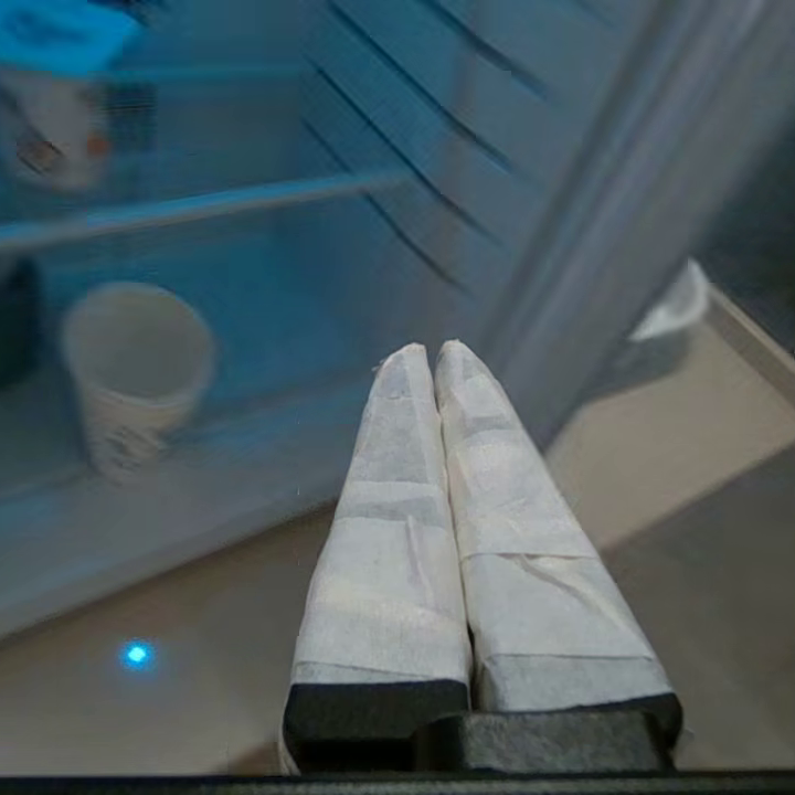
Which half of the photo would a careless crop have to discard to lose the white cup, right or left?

left

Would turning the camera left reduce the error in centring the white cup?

yes

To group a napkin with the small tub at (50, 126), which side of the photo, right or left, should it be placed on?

left

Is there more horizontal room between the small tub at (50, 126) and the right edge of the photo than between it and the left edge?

yes

